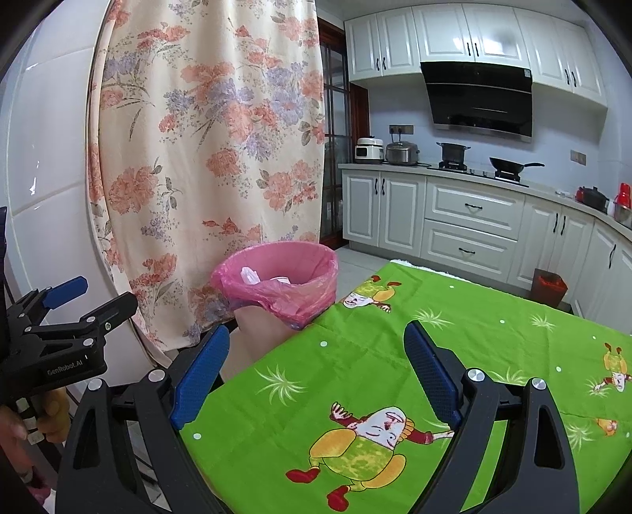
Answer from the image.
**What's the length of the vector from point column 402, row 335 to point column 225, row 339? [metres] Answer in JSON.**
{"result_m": 0.323}

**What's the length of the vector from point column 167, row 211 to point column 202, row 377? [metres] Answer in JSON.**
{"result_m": 0.468}

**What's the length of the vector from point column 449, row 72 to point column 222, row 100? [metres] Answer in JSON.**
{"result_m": 1.817}

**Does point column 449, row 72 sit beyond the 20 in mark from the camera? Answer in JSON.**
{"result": true}

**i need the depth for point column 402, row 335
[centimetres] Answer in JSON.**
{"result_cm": 36.5}

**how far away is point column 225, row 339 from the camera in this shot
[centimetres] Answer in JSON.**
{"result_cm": 11.2}

